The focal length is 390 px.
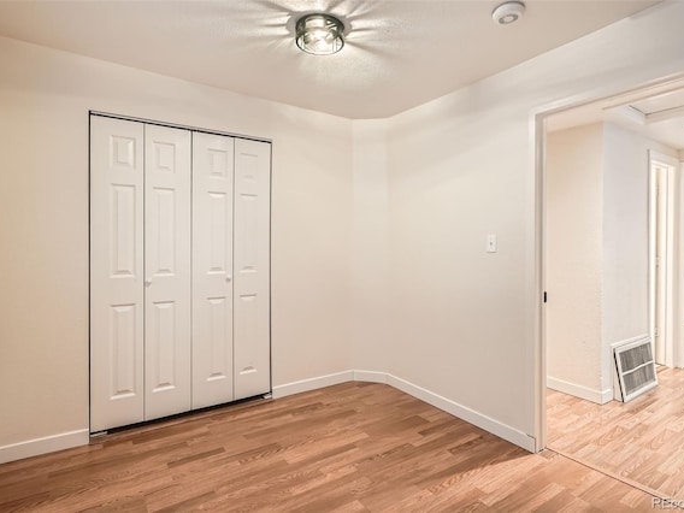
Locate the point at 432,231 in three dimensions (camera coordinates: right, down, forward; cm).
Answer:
(75, -20, 323)

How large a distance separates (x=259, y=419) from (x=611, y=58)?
3191mm

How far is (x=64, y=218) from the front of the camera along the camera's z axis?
8.19ft

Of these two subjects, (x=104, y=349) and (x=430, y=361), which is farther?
(x=430, y=361)

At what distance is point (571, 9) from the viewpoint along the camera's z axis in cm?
194

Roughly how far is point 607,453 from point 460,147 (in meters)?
2.26

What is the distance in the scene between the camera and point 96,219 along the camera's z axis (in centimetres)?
260

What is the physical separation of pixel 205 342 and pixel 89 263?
0.97 meters

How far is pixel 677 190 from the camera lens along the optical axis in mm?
4142

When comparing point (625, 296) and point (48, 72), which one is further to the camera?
point (625, 296)

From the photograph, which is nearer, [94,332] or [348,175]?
[94,332]

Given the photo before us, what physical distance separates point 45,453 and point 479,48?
3.64 m

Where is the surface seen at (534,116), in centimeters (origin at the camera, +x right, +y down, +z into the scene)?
(121, -89, 246)

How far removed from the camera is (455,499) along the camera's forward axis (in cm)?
202

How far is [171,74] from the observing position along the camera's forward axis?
9.14ft

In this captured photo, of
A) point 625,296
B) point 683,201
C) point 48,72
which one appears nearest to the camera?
point 48,72

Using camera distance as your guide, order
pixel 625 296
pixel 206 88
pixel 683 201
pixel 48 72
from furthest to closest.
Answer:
pixel 683 201 > pixel 625 296 > pixel 206 88 > pixel 48 72

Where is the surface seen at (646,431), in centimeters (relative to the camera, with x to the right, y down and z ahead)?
(213, 123, 274)

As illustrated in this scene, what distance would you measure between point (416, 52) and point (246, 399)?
2.87 meters

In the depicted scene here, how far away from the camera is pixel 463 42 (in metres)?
2.30

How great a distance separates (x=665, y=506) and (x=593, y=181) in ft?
7.92

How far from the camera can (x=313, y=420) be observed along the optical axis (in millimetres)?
2921

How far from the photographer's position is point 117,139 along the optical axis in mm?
2668
